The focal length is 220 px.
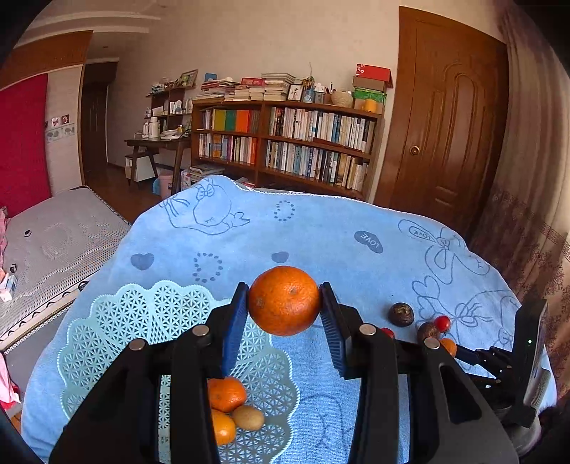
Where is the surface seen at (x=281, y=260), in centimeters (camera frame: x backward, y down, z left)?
(-36.7, 4.4, 0.2)

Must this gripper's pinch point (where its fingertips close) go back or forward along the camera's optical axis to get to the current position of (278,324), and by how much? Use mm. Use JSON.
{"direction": "back", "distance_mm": 27}

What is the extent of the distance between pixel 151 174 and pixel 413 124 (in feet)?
10.18

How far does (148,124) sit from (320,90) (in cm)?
195.3

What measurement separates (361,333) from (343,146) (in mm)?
1391

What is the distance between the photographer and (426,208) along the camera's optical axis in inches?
50.80

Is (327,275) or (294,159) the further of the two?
(294,159)

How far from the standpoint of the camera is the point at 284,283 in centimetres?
10.7

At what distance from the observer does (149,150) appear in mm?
2489

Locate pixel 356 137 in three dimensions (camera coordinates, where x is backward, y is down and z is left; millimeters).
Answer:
(-1223, -600, -459)

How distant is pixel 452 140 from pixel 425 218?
0.99m

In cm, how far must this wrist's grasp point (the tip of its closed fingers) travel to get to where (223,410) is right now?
12.8

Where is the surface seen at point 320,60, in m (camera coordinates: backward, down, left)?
(-1.183, -1.233, -0.270)

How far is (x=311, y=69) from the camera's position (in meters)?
1.25

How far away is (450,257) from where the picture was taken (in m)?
0.42

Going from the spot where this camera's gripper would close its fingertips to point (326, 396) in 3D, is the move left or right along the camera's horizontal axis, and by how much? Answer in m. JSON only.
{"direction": "right", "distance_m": 0.045}

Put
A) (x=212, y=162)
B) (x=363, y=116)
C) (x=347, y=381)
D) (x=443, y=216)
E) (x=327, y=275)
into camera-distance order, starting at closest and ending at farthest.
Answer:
(x=347, y=381)
(x=327, y=275)
(x=363, y=116)
(x=443, y=216)
(x=212, y=162)

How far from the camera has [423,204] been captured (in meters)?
1.29

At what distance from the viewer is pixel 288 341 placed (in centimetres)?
24.0

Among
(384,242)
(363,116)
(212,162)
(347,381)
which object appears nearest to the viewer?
(347,381)

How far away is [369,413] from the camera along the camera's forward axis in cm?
3.9

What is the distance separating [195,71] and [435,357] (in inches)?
106.07

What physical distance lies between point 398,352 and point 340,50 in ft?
5.59

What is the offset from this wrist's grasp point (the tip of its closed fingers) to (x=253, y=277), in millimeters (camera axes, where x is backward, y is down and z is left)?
(-195, 30, 44)

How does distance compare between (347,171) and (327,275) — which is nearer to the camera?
(327,275)

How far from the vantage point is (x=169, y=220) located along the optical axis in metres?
0.34

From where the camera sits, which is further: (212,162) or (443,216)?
(212,162)
